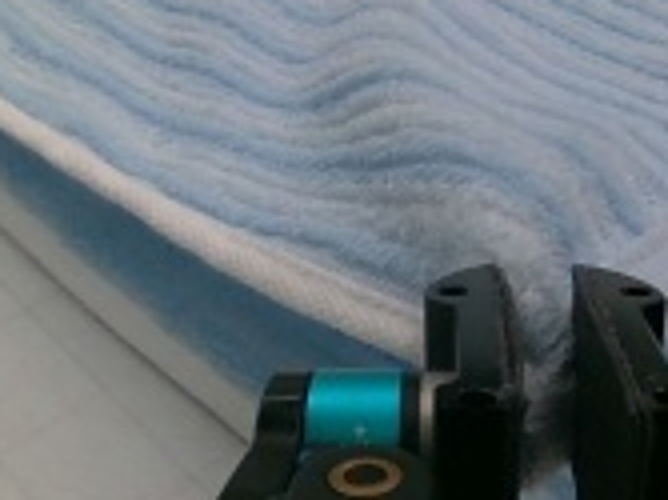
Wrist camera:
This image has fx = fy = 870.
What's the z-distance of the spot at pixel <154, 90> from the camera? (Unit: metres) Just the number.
0.204
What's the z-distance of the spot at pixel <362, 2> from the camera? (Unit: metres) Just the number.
0.232
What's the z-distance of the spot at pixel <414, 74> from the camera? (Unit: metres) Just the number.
0.205
